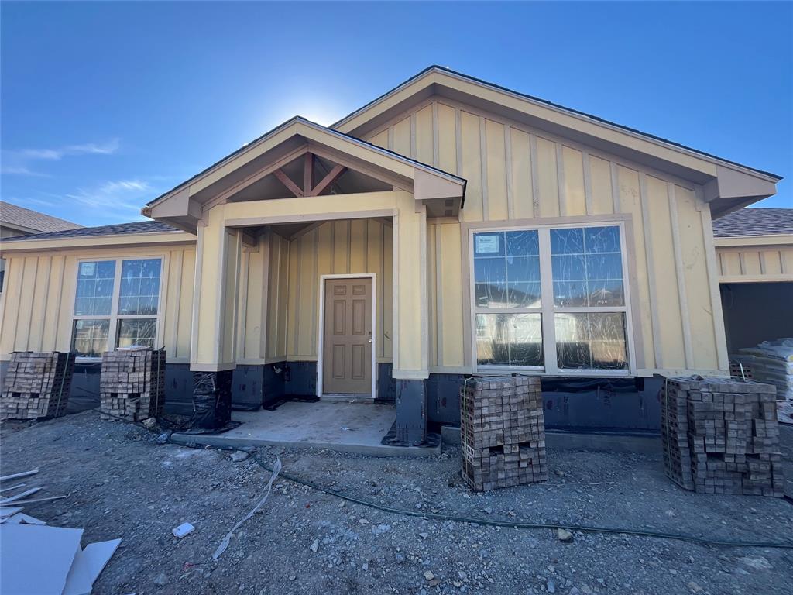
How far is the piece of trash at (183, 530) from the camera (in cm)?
234.4
